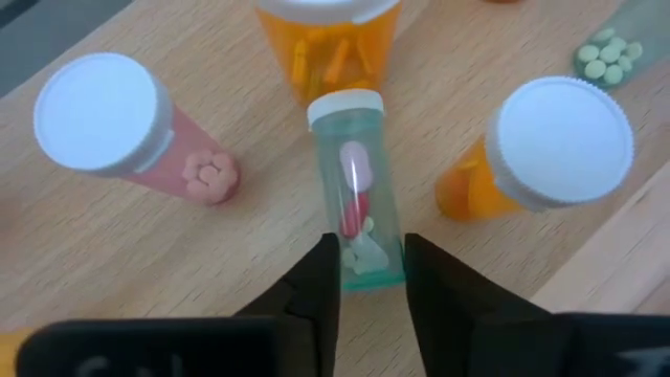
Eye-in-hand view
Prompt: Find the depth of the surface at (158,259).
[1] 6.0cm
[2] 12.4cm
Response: [2] 12.4cm

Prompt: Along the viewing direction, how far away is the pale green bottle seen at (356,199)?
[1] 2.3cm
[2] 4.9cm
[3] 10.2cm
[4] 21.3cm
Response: [3] 10.2cm

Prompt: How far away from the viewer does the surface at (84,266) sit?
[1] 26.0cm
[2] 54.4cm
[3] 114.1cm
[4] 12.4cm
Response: [4] 12.4cm

